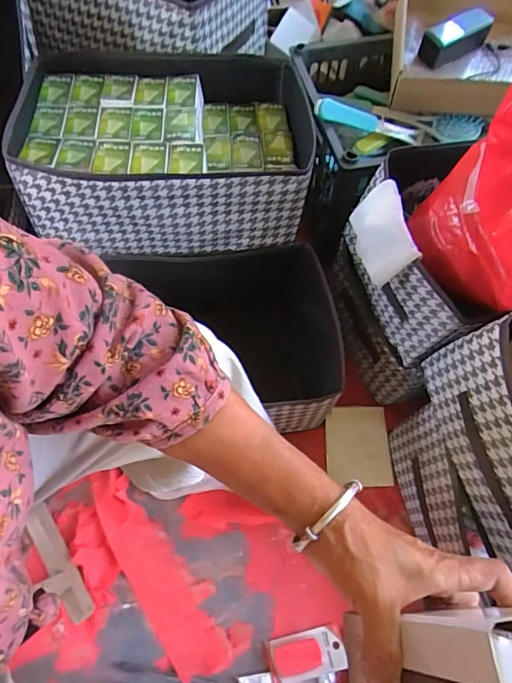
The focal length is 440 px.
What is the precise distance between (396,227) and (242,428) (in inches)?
15.81

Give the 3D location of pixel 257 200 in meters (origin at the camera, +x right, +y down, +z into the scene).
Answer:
(0.003, -0.209, 0.645)

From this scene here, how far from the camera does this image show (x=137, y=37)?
757mm

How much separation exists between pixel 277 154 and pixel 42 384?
61.0 centimetres

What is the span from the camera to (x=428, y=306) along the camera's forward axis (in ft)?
1.881

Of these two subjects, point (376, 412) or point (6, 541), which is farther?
point (376, 412)

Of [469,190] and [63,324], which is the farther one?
[469,190]

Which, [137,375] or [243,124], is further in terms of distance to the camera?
[243,124]

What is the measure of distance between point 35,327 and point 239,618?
0.612m

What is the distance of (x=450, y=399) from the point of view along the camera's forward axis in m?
0.557

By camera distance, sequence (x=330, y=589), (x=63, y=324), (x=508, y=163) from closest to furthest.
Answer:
(x=63, y=324) → (x=508, y=163) → (x=330, y=589)

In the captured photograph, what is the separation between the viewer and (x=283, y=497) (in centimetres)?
27.9

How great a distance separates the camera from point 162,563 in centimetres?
68.7

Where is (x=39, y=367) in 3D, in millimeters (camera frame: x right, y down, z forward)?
(-121, 15, 244)

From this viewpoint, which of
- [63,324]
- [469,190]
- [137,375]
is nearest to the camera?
[63,324]

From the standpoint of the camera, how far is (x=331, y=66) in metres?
0.934

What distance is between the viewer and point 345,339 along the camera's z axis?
2.695ft

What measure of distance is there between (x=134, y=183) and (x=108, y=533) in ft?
1.735

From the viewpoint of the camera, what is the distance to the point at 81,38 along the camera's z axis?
79.2 centimetres

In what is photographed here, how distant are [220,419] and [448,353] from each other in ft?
1.274

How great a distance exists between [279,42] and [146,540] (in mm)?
1116

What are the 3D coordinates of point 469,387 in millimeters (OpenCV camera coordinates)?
(251, 54, 510)

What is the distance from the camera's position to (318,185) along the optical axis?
926mm
